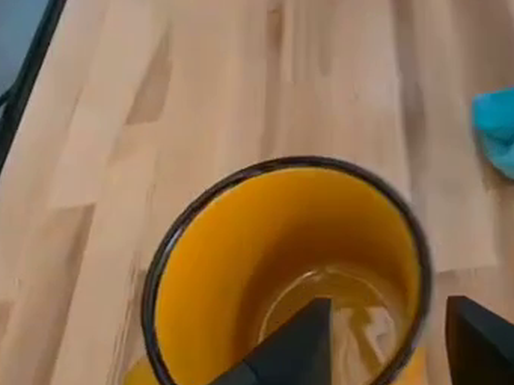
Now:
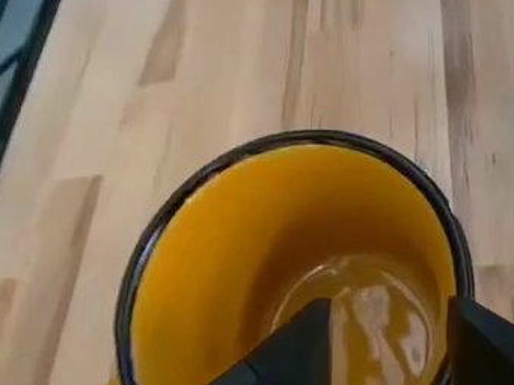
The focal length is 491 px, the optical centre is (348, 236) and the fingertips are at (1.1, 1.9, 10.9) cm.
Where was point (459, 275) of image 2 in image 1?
[425, 277]
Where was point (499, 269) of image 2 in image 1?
[453, 273]
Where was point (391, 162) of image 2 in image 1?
[371, 182]
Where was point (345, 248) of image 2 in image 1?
[327, 255]
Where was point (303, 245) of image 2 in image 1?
[290, 254]
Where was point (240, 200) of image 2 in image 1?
[243, 213]
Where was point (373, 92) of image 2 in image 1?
[341, 130]
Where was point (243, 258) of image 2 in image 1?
[244, 262]
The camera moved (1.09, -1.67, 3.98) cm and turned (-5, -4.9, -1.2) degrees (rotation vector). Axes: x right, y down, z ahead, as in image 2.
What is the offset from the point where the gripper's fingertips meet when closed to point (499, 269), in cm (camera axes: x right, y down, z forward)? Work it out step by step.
In image 1: (453, 273)
Lens distortion: small
With the camera's turn undone = (453, 273) rotated by (5, 4.9, 1.2) degrees = (497, 233)
Disparity in y = 233 - 269 = -36 px
Pixels from centre = 233 - 236 = -3 px
Depth = (focal length * move down - pixels from centre * move ahead) / disparity = (491 * (-1.67) - (-3) * 3.98) / (-36) = (-819.97 - (-11.94)) / (-36) = -808.03 / (-36) = 22.4 cm
Right of the camera = (x - centre x) * depth / focal length = (499 - 348) * 22.4 / 491 = 6.9 cm
Down from the camera = (y - centre y) * depth / focal length = (269 - 236) * 22.4 / 491 = 1.5 cm
From the fingertips = (right, down, depth) - fingertips = (6.9, 1.5, 22.4) - (1.1, 1.9, 10.9) = (5.8, -0.4, 11.5) cm
Would closing now pinch that exact spot? no
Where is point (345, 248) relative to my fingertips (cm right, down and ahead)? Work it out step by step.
In image 1: (327, 255)
Lens distortion: small
With the camera's turn undone = (327, 255) rotated by (5, 4.9, 1.2) degrees = (369, 212)
Disparity in y = 212 - 248 = -36 px
Pixels from centre = 212 - 236 = -24 px
Depth = (focal length * move down - pixels from centre * move ahead) / disparity = (491 * (-1.67) - (-24) * 3.98) / (-36) = (-819.97 - (-95.52)) / (-36) = -724.45 / (-36) = 20.1 cm
Right of the camera = (x - centre x) * depth / focal length = (345 - 348) * 20.1 / 491 = -0.1 cm
Down from the camera = (y - centre y) * depth / focal length = (248 - 236) * 20.1 / 491 = 0.5 cm
From the fingertips = (right, down, depth) - fingertips = (-0.1, 0.5, 20.1) - (1.1, 1.9, 10.9) = (-1.2, -1.4, 9.2) cm
Would closing now pinch that exact spot? no
